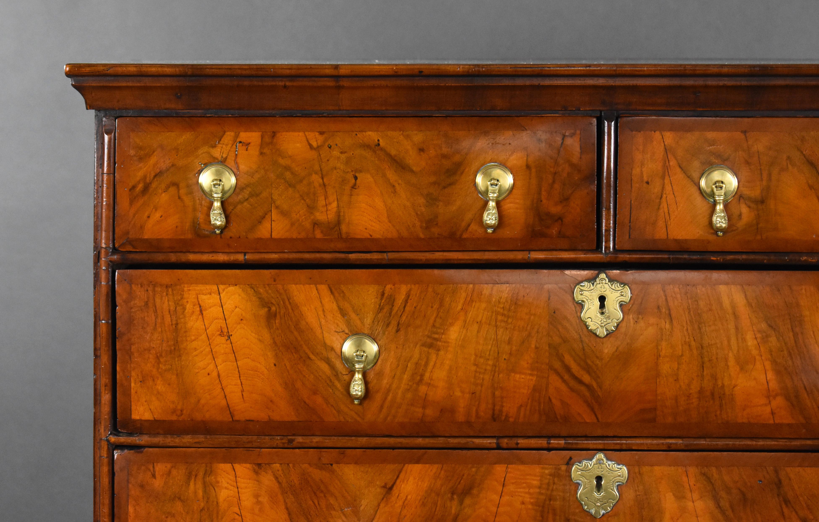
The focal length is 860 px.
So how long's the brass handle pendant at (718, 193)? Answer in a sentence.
In the real world, the longest dimension of the brass handle pendant at (718, 193) is about 6.5 centimeters.
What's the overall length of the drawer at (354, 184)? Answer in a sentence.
The actual length of the drawer at (354, 184) is close to 45.0 centimeters.
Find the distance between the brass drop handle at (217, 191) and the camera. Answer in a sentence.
Measured from the camera, the brass drop handle at (217, 191) is 80.1 centimeters away.
